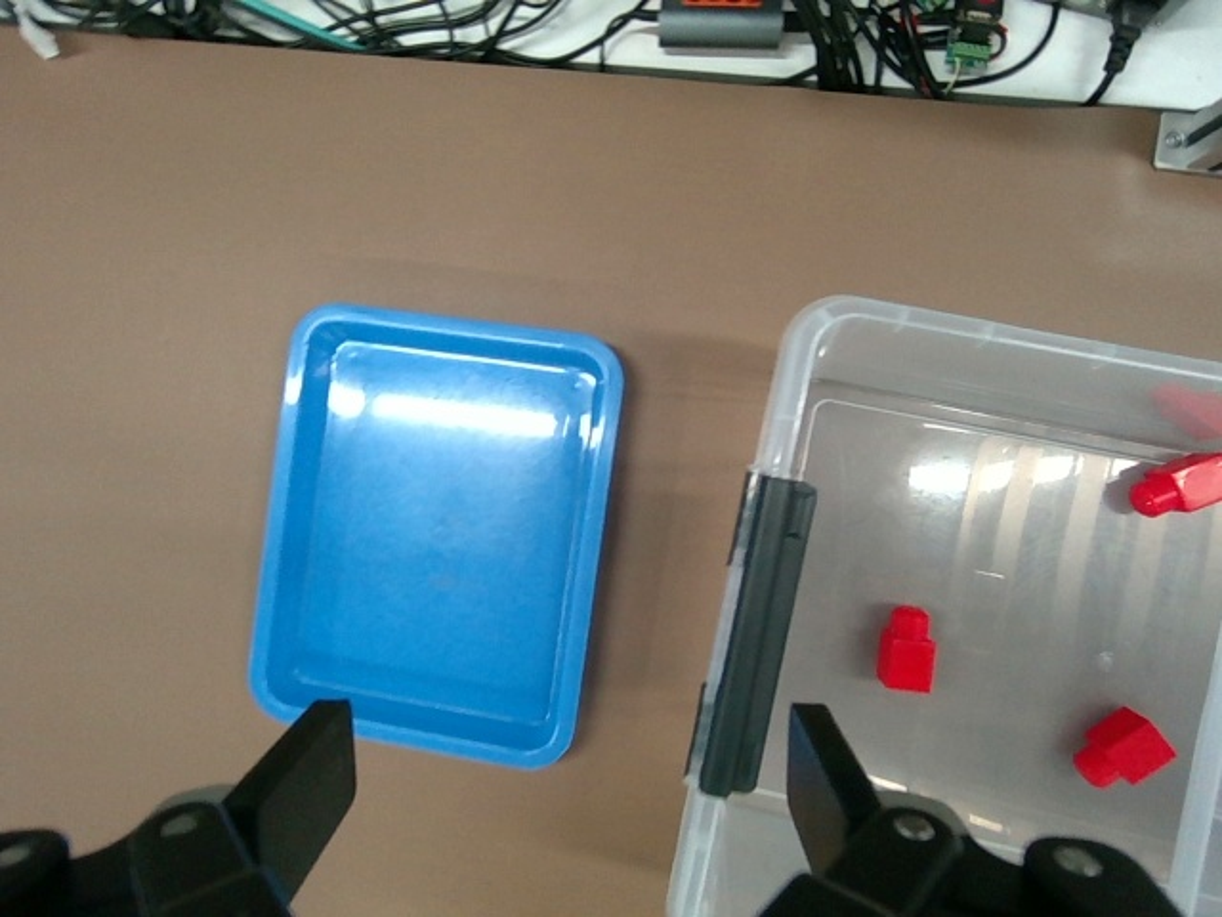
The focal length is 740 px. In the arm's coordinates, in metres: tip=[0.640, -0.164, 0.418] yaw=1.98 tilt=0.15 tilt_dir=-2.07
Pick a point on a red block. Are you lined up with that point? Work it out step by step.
Red block: at (905, 648)
Going straight down, the gripper lands at: (654, 560)
Error right in the image ~ 0.178 m
Error up in the image ~ -0.061 m
Image right, in the arm's axes = (cos(yaw), sin(yaw)) = (cos(1.98), sin(1.98)) = (-0.398, 0.917)
Image up, in the arm's axes = (-sin(yaw), cos(yaw)) = (-0.917, -0.398)
Move = error right * image right + error up * image up = 0.178 * (-0.398, 0.917) + (-0.061) * (-0.917, -0.398) = (-0.015, 0.188) m
New position = tip + move = (0.640, -0.164) + (-0.015, 0.188) = (0.625, 0.024) m
Length of the move = sqrt((-0.015)**2 + 0.188**2) = 0.189 m
Lined up (within 0.02 m)? 0.189 >= 0.02, so no
